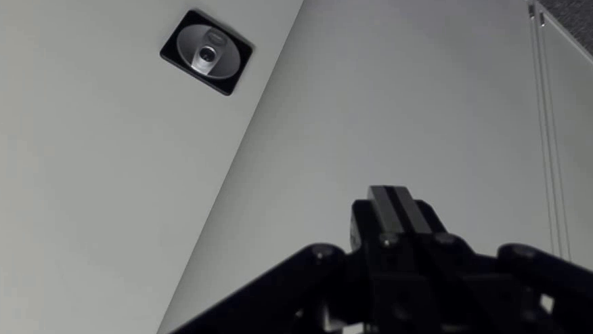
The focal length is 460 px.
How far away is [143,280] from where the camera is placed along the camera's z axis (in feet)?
1.298

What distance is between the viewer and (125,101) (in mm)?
453

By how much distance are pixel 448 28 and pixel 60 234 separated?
0.880 m

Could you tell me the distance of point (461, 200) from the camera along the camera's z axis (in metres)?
0.757

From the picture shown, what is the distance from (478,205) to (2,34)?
70.1 cm

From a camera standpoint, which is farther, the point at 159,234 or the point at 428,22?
the point at 428,22

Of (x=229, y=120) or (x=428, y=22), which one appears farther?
(x=428, y=22)

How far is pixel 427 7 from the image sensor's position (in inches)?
38.65

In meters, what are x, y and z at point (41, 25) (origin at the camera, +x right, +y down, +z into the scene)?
(-0.241, -0.134, 0.437)

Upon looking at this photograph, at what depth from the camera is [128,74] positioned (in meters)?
0.468

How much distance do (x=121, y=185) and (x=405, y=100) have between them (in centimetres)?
51.9

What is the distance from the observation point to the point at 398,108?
766 millimetres

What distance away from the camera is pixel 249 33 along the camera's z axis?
23.47 inches

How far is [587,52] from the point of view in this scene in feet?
4.874

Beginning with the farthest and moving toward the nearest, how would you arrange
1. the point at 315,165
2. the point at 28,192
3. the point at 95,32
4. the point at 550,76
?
the point at 550,76
the point at 315,165
the point at 95,32
the point at 28,192

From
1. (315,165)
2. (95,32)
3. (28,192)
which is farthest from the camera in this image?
(315,165)

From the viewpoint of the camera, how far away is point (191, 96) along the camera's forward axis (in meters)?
0.502

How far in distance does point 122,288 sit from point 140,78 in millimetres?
213

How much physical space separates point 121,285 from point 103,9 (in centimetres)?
28.6

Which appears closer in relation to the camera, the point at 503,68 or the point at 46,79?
the point at 46,79

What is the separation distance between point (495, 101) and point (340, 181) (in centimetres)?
52.3

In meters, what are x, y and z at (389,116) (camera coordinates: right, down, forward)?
(0.150, -0.081, 0.746)

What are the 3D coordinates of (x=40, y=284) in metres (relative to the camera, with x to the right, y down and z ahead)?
(-0.193, 0.089, 0.351)
